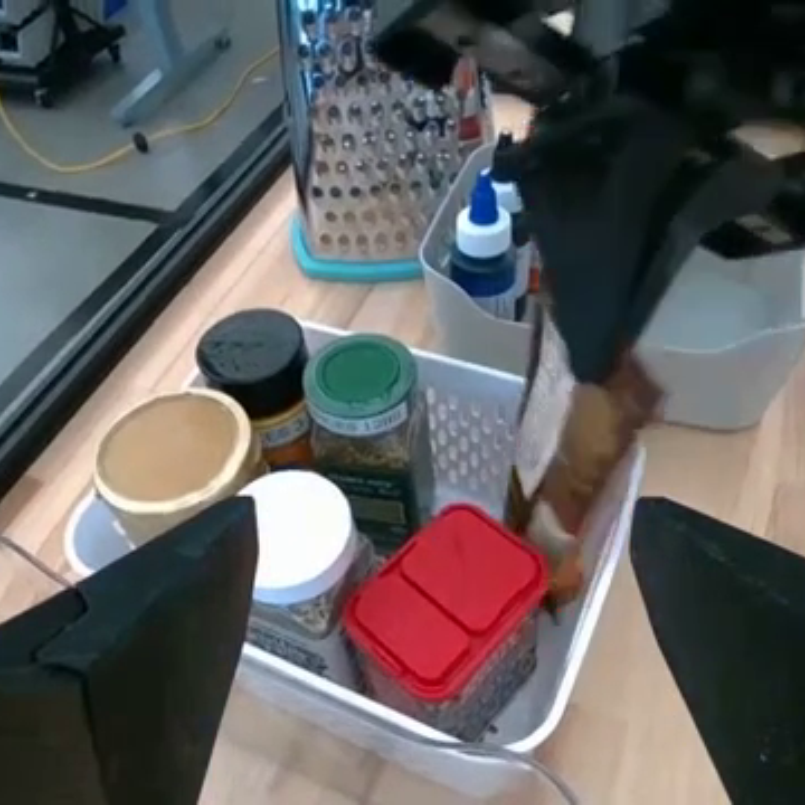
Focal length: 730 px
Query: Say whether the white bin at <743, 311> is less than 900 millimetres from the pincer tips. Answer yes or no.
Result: Yes.
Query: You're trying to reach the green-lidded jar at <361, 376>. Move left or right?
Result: Left.
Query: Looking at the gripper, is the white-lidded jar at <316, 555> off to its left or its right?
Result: Left.
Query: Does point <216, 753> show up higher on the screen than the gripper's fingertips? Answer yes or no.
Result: No.
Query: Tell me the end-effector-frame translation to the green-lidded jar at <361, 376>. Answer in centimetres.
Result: Left: 2.0 centimetres, down: 2.8 centimetres, forward: 17.1 centimetres.
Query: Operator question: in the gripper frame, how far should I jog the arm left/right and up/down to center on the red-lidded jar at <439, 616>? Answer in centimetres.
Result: Right: 0.8 centimetres, down: 9.1 centimetres.
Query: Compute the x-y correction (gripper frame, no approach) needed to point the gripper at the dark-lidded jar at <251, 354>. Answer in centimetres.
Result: Left: 6.4 centimetres, down: 2.4 centimetres.
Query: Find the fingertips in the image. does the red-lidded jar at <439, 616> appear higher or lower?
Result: Lower.
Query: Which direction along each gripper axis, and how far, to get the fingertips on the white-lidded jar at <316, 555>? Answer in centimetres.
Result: Left: 3.2 centimetres, down: 6.7 centimetres, forward: 10.4 centimetres.
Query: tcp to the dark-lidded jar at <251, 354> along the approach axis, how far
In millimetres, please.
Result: 185 millimetres.
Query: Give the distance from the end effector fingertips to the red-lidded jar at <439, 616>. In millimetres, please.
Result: 139 millimetres.
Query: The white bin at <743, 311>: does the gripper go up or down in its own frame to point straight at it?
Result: Down.
